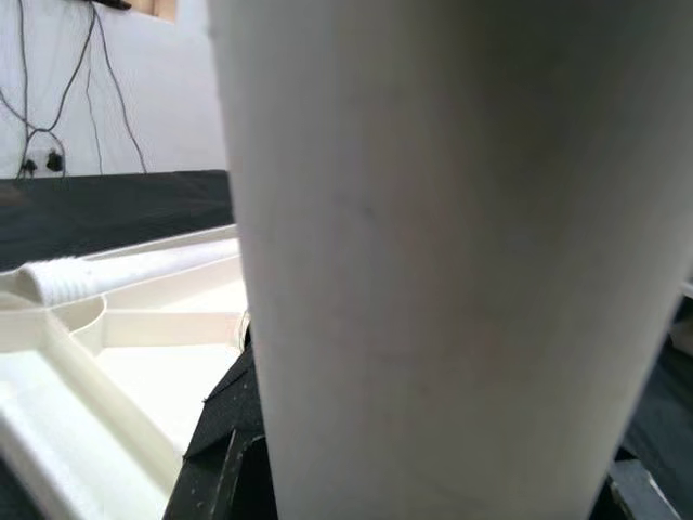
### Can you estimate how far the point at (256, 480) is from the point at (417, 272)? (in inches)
1.5 inches

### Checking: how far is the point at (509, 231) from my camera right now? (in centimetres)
4.6 centimetres

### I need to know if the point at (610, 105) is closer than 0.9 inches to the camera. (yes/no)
no

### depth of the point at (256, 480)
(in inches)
2.5 inches

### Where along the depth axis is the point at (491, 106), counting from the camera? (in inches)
1.7 inches

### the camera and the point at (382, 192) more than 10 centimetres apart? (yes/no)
no

